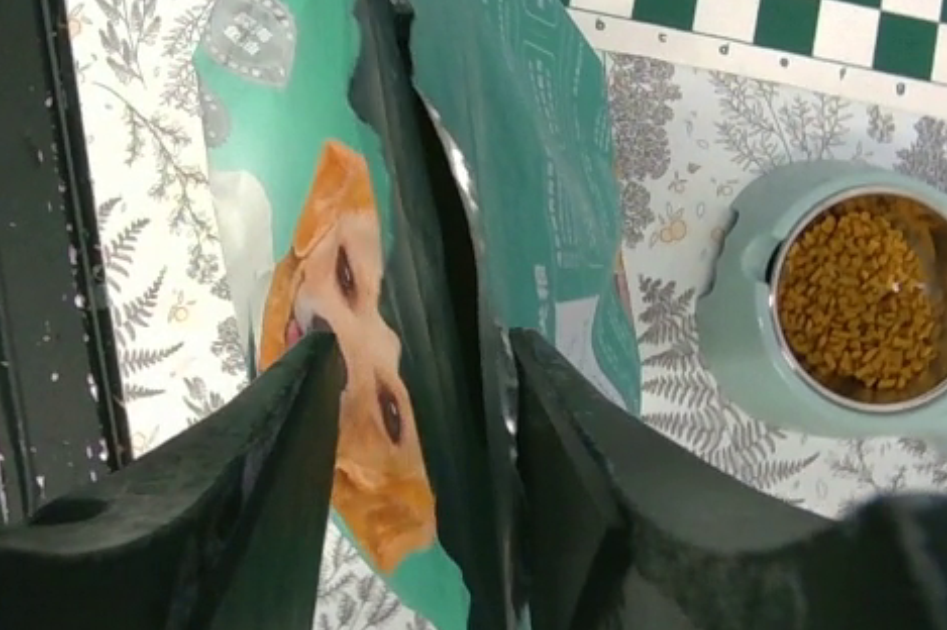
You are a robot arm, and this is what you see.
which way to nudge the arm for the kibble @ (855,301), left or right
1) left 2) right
2) right
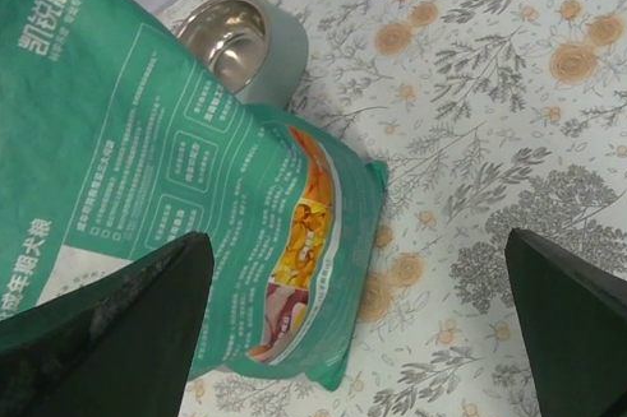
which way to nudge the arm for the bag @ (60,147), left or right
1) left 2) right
1) left
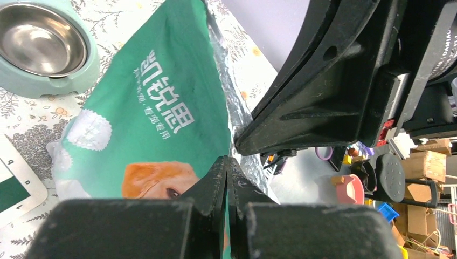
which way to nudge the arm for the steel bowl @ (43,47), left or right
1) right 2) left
2) left
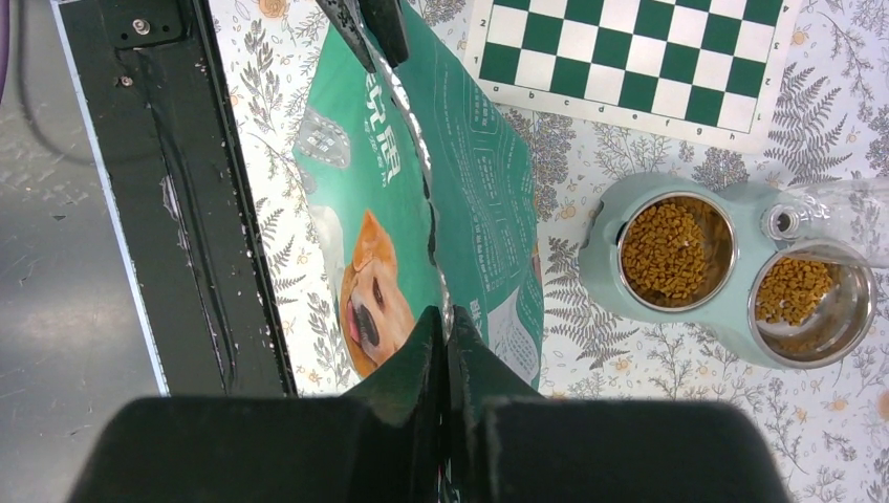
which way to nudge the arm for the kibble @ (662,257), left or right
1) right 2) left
1) right
